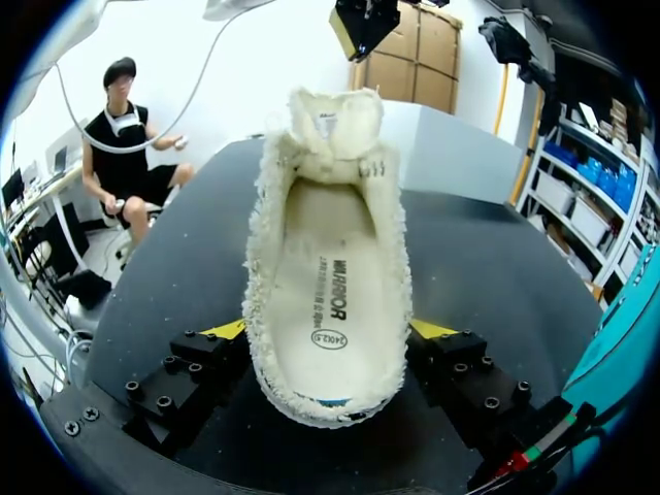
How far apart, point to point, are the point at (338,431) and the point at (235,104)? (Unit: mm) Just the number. 1613
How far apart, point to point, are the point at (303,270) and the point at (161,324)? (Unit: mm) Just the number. 109
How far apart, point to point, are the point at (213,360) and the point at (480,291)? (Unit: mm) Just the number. 208
